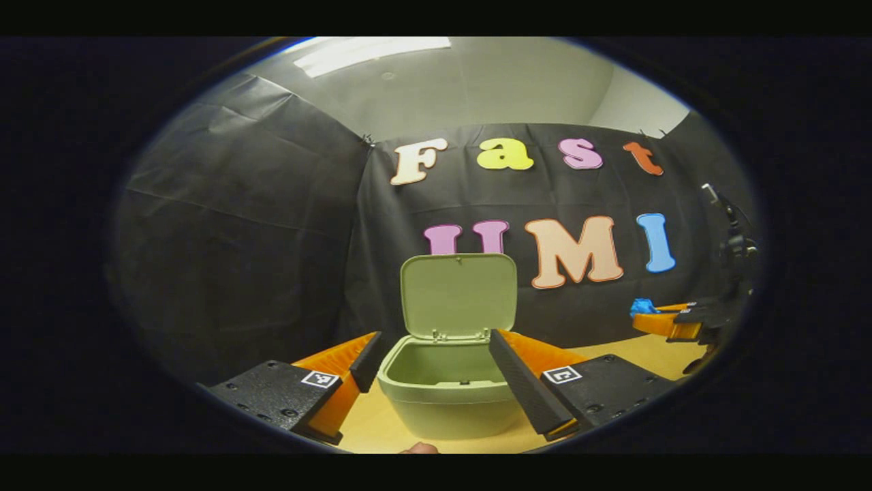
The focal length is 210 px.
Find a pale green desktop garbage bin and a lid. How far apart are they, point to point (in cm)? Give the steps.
Pale green desktop garbage bin: pixel (449, 374), depth ≈ 34.1 cm
Lid: pixel (458, 287), depth ≈ 34.3 cm
Difference in the image plane ≈ 19.8 cm
Depth difference = 34.3 - 34.1 = 0.2 cm
Total distance = √(difference in the image plane² + depth difference²) = √(19.8² + 0.2²) = 19.8 cm
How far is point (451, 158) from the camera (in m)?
0.88
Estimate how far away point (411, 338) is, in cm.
34.8
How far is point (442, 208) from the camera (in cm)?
82.0
